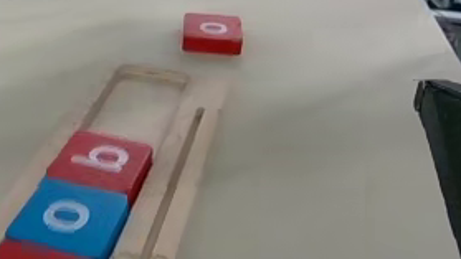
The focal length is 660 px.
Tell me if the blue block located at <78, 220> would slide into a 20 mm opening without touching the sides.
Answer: No.
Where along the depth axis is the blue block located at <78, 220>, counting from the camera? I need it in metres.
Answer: 0.230 m.
